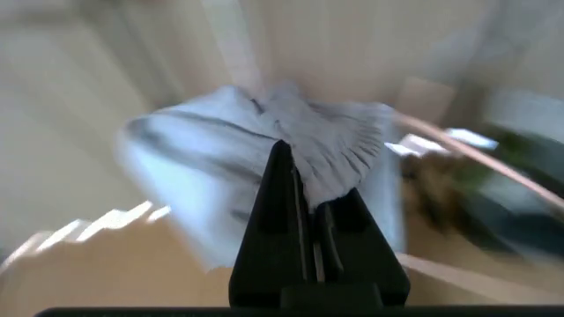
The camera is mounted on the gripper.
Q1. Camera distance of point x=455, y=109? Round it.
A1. 1.0m.

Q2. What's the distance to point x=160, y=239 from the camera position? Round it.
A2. 1.3m.

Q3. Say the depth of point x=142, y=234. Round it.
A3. 1.3m.

